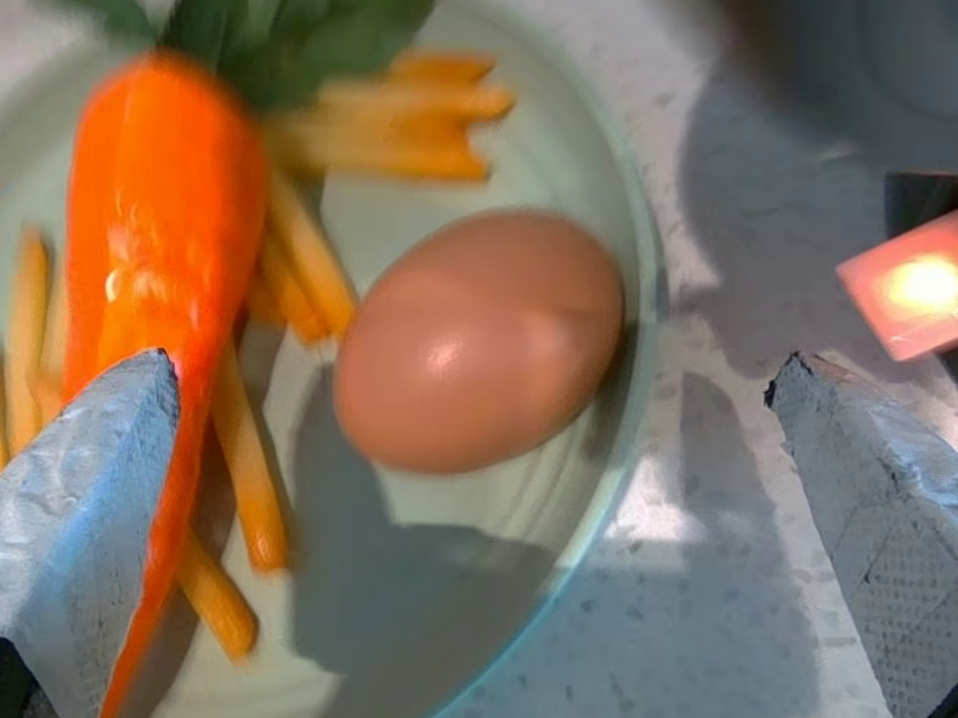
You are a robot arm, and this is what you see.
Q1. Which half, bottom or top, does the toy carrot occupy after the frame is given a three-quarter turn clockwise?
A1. bottom

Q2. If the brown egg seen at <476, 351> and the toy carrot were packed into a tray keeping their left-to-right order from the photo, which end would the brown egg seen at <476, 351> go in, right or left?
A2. right

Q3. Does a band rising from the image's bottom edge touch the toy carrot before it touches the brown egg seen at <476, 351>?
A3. no

